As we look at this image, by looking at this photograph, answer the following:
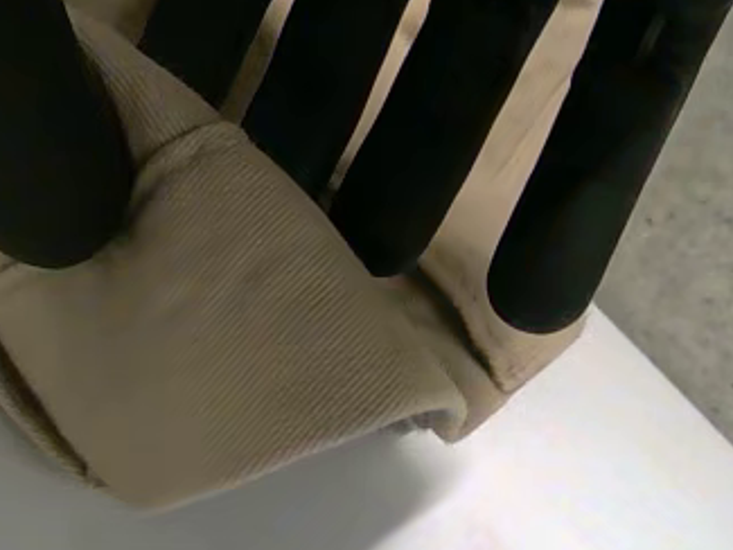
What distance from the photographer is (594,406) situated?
0.46 m

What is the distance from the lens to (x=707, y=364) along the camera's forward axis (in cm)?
53.0

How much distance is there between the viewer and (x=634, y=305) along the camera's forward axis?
0.55m

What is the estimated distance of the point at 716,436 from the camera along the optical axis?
51.5 centimetres

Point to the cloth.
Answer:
[231,355]

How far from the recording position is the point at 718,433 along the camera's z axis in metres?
0.52

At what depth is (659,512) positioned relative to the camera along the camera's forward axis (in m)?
0.43

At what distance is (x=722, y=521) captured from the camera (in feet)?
1.50

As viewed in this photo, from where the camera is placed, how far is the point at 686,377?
53.5 cm
